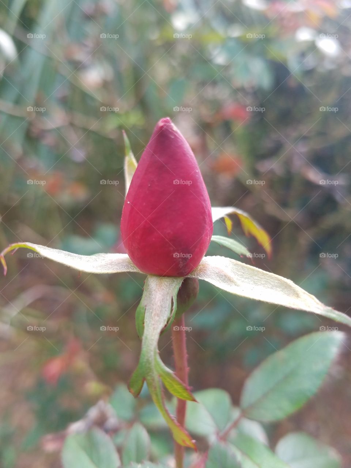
### How far back is the spot at pixel (282, 390) relative to the rose bud at (167, 207), as seen by the camera?
3.0 cm

### Determine the distance from the spot at pixel (286, 286) to the rose bud at (167, 207).
2.4 cm

### Give me the depth of the spot at pixel (193, 257).
7.5 cm

